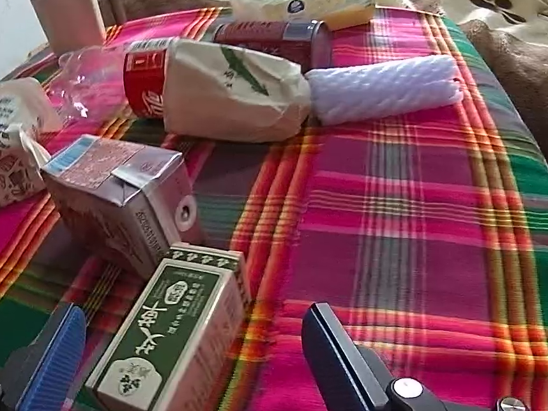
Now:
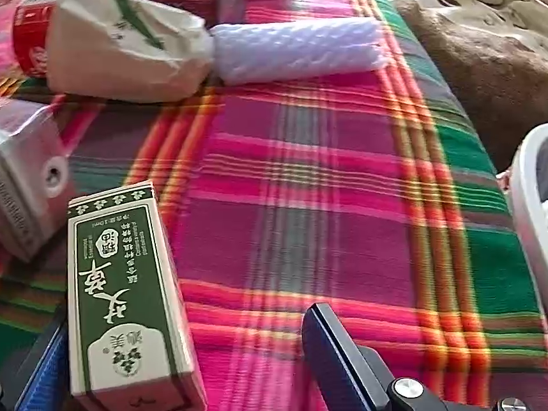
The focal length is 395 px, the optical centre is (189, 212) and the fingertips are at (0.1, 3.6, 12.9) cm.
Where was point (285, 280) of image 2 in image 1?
[382, 299]
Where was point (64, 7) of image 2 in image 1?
[178, 58]
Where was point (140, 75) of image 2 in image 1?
[248, 118]
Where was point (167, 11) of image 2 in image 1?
[267, 59]
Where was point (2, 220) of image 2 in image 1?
[143, 250]
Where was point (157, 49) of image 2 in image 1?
[262, 95]
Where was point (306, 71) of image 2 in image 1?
[393, 109]
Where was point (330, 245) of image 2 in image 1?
[419, 268]
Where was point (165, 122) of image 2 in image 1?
[273, 160]
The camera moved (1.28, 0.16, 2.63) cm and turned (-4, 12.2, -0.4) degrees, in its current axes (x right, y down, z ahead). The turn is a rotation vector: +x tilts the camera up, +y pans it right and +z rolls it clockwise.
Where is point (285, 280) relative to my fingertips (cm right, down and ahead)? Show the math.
Same point in image 1: (382, 299)
Lens distortion: too large to triangulate
Depth ≈ 13.8 cm
Right of the camera = (x − centre x) × depth ÷ focal length = (285 − 189) × 13.8 ÷ 395 = 3.4 cm
Down from the camera = (y − centre y) × depth ÷ focal length = (280 − 212) × 13.8 ÷ 395 = 2.4 cm
From the fingertips = (right, down, depth) − fingertips = (3.4, 2.4, 13.8) − (0.1, 3.6, 12.9) = (3.3, -1.2, 0.9) cm
Between the fingers? maybe
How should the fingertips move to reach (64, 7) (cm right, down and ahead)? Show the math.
Same point in image 1: (178, 58)
Lens distortion: too large to triangulate
Depth ≈ 17.0 cm
Right of the camera ≈ -6.2 cm
Down from the camera ≈ -10.2 cm
From the fingertips = (right, down, depth) − fingertips = (-6.2, -10.2, 17.0) − (0.1, 3.6, 12.9) = (-6.3, -13.8, 4.1) cm
Between the fingers? no
